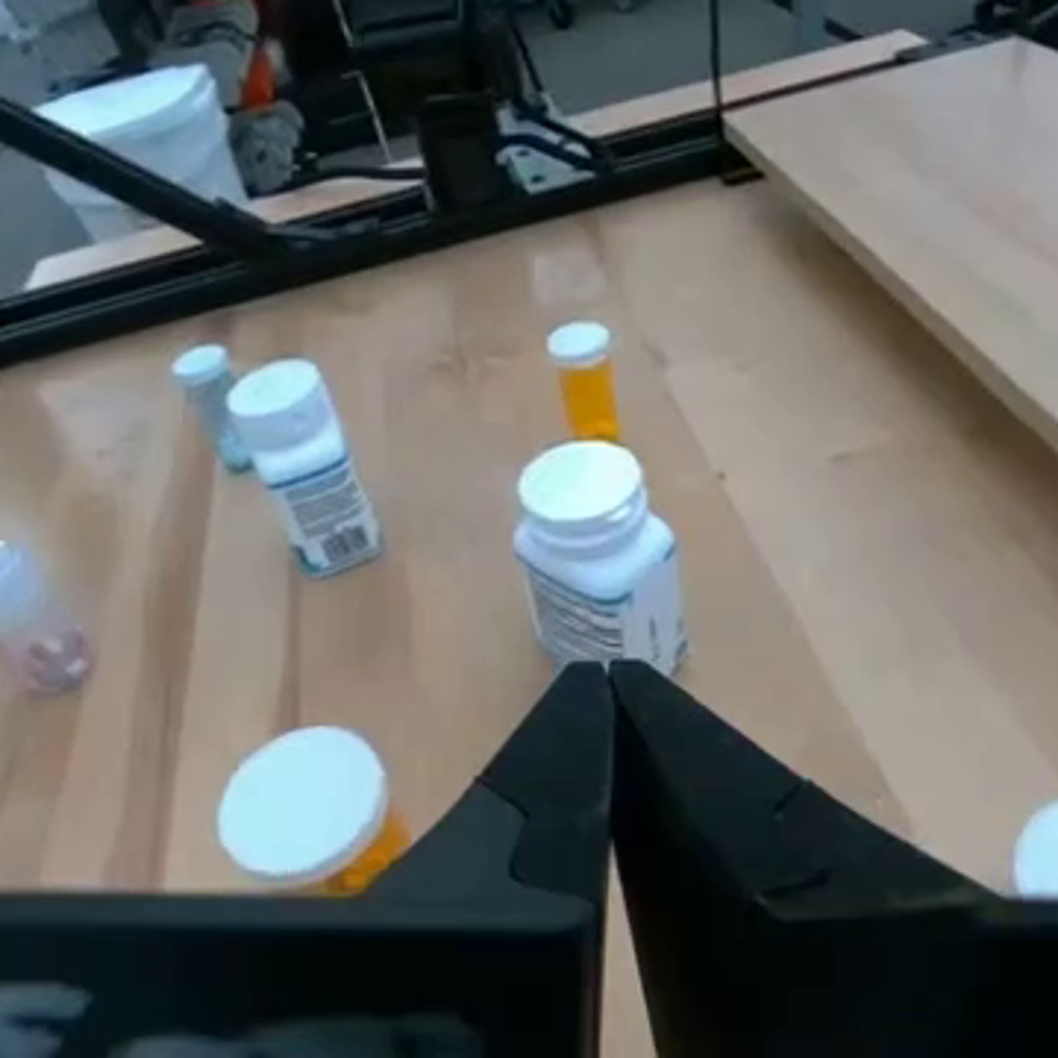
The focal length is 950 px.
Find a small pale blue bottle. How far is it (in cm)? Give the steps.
Position in the image: (201, 368)
Edge pixels: (197, 349), (227, 469)
Apparent span = √((227 − 197)² + (469 − 349)²) = 124 px
True span ≈ 6.4 cm
Distance from the camera = focal length × true span / apparent span = 950 × 6.4 / 124 = 49.0 cm
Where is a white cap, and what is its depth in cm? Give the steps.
Position in the image: (307, 792)
Edge pixels: (224, 847), (379, 769)
Apparent span = √((379 − 224)² + (847 − 769)²) = 174 px
True span ≈ 4.3 cm
Distance from the camera = focal length × true span / apparent span = 950 × 4.3 / 174 = 23.5 cm
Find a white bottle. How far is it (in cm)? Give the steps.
Position in the image: (595, 545)
Edge pixels: (526, 567), (675, 551)
Apparent span = √((675 − 526)² + (567 − 551)²) = 150 px
True span ≈ 4.7 cm
Distance from the camera = focal length × true span / apparent span = 950 × 4.7 / 150 = 29.8 cm
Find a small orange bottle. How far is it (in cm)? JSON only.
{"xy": [580, 339], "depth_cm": 39.8}
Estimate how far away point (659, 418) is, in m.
0.449
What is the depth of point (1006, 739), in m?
0.291
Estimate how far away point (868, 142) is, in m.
0.520
